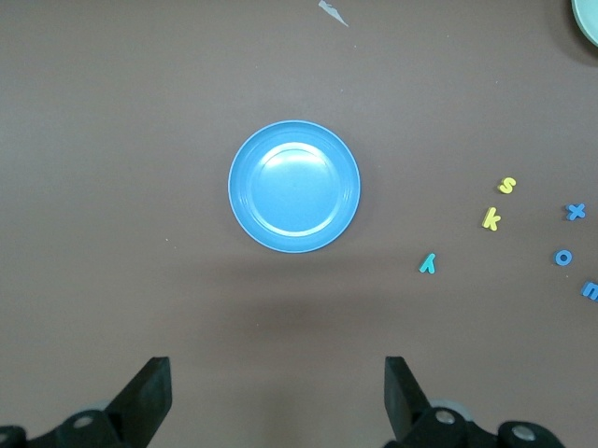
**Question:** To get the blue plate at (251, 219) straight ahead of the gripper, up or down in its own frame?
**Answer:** up

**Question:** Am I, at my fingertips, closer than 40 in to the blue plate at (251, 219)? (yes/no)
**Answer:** yes

